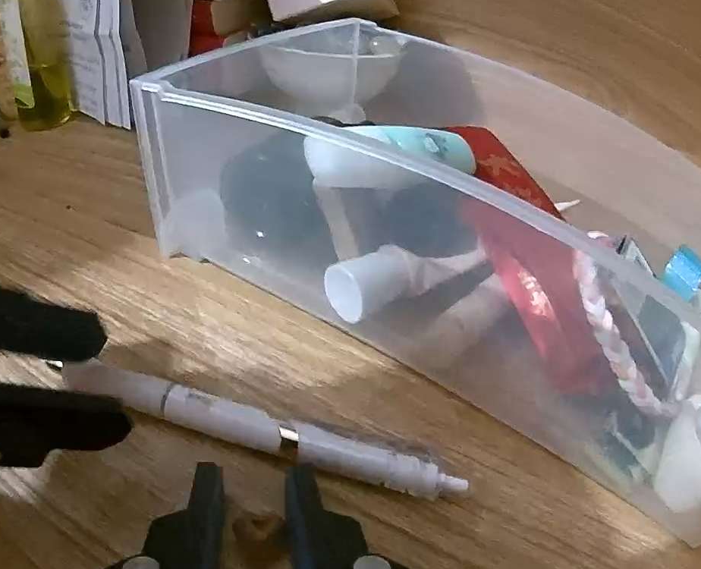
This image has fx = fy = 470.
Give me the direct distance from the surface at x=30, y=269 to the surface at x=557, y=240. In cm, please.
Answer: 20.1 centimetres
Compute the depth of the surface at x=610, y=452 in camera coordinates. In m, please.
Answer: 0.128 metres
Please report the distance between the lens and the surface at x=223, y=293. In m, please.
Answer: 0.176 metres
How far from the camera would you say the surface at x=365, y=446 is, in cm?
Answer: 12.8 centimetres
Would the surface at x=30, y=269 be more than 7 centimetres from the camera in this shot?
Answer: yep
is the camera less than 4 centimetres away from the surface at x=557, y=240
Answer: nope
